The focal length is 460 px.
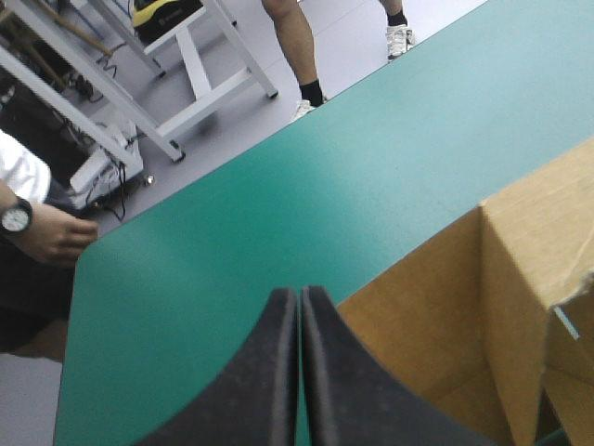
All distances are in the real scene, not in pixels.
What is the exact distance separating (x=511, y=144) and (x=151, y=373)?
468 millimetres

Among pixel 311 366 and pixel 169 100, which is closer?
pixel 311 366

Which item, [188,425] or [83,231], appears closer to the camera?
[188,425]

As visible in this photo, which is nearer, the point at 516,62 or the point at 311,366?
the point at 311,366

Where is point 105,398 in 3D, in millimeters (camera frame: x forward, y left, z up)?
(536, 217, -229)

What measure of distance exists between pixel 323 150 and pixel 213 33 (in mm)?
3072

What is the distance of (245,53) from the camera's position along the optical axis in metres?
2.43

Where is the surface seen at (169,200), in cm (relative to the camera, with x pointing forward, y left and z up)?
(74.7, 20.2, -0.1)

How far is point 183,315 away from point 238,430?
526mm

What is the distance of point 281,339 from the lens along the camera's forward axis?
0.293 feet

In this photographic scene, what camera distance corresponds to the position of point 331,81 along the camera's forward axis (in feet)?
7.69

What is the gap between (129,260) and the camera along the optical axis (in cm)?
68.9

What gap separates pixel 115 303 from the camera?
2.098ft

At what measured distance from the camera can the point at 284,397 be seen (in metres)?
0.07

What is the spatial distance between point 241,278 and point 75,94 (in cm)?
381.7

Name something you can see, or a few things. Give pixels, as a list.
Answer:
- box (445, 308)

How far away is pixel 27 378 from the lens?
2077 millimetres

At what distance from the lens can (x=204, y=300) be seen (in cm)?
55.9
